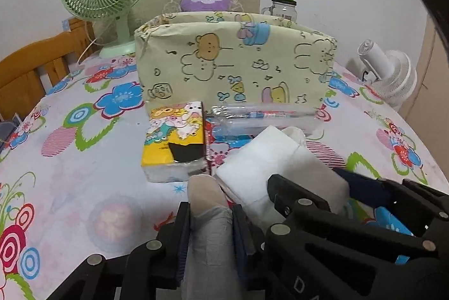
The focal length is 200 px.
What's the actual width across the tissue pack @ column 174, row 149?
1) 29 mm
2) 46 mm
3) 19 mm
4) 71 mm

2

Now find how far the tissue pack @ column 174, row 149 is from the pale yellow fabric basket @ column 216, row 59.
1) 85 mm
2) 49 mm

1

